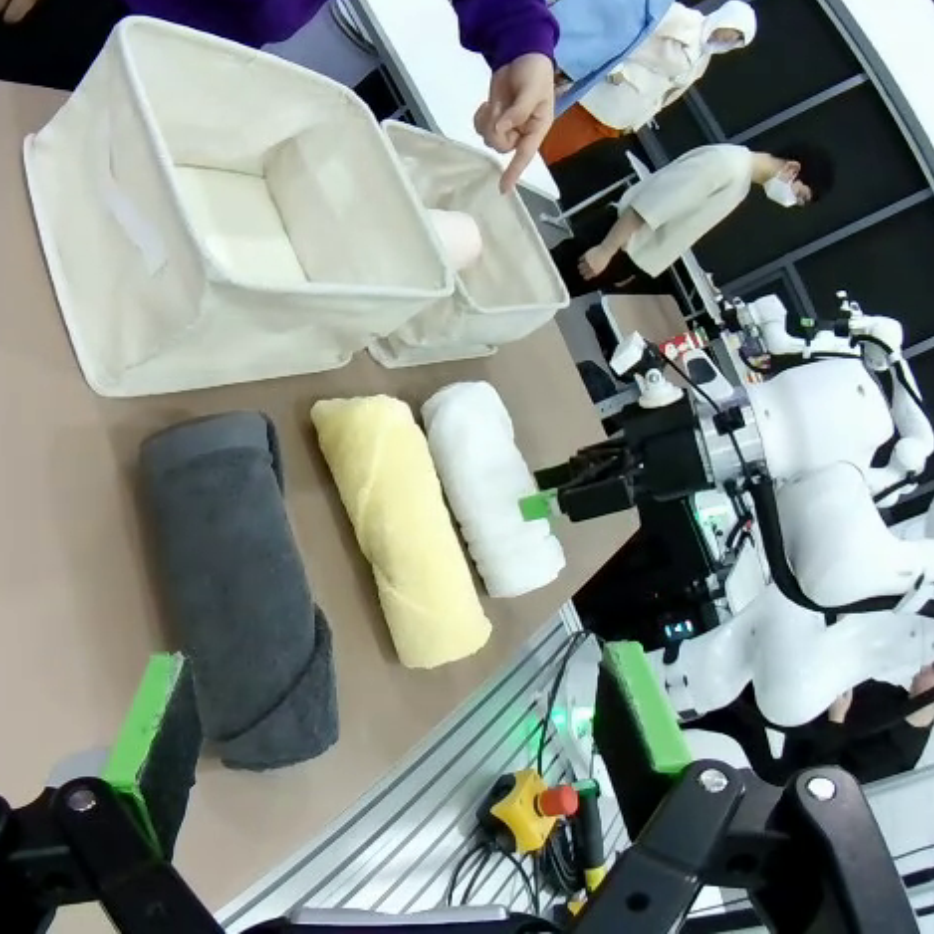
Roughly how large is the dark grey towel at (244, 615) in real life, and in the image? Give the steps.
Actual span ≈ 19.9 cm
Edges: (193, 423), (285, 763)
Apparent span = √((285 - 193)² + (763 - 423)²) = 352 px
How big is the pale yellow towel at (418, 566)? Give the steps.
Actual span ≈ 21.2 cm
Edges: (356, 398), (453, 660)
Apparent span = √((453 - 356)² + (660 - 398)²) = 279 px
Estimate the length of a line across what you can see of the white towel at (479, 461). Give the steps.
Actual span ≈ 20.6 cm
Edges: (450, 387), (531, 591)
Apparent span = √((531 - 450)² + (591 - 387)²) = 219 px
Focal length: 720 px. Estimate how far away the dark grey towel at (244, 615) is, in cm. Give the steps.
Depth = focal length × actual span / apparent span = 720 × 19.9 / 352 = 40.7 cm
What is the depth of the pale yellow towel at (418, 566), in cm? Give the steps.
Depth = focal length × actual span / apparent span = 720 × 21.2 / 279 = 54.7 cm
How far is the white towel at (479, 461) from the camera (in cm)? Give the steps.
Depth = focal length × actual span / apparent span = 720 × 20.6 / 219 = 67.7 cm
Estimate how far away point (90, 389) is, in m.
0.43
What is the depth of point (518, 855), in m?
0.80
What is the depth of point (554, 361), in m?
1.08
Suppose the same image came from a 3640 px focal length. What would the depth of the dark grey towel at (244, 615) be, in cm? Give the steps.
Depth = focal length × actual span / apparent span = 3640 × 19.9 / 352 = 205.8 cm
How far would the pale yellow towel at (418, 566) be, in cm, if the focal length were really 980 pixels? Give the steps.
Depth = focal length × actual span / apparent span = 980 × 21.2 / 279 = 74.5 cm
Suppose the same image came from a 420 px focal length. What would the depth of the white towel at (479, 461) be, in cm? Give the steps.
Depth = focal length × actual span / apparent span = 420 × 20.6 / 219 = 39.5 cm
